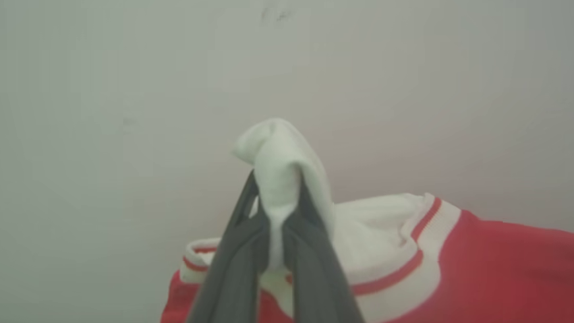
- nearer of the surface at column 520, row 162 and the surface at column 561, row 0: the surface at column 561, row 0
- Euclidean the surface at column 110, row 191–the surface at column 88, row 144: 4.9 centimetres
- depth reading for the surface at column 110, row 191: 30.4 centimetres
